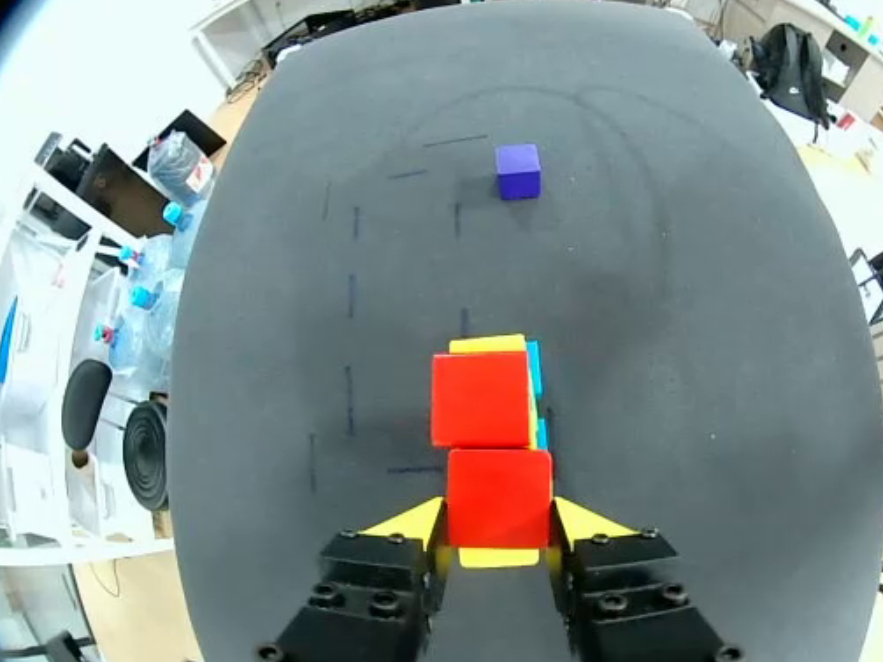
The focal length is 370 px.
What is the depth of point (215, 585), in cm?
20.8
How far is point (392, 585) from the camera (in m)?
0.072
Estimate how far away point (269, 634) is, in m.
0.197
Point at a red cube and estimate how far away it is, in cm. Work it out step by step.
Pixel: (499, 492)
Edges: (446, 499), (552, 499)
Size in pixels = 552 - 446 = 106 px
Physical size: about 3.0 cm
Depth = focal length * physical size / size in pixels = 370 * 3.0 / 106 = 10.5 cm
